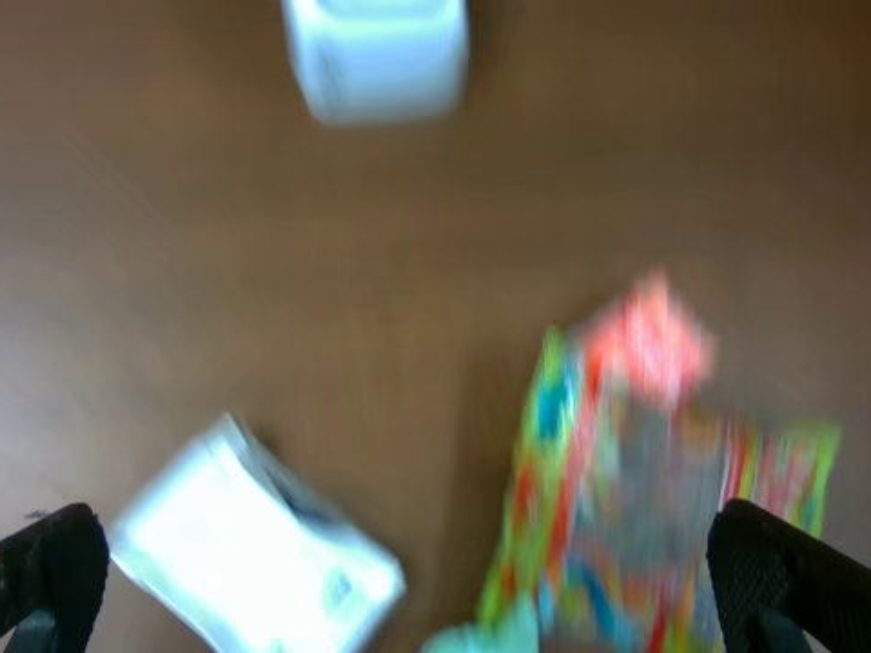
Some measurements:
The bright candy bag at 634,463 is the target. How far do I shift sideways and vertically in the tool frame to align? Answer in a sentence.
Shift 10.7 centimeters right and 11.0 centimeters down.
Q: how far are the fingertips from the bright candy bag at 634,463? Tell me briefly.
Approximately 21.7 centimeters.
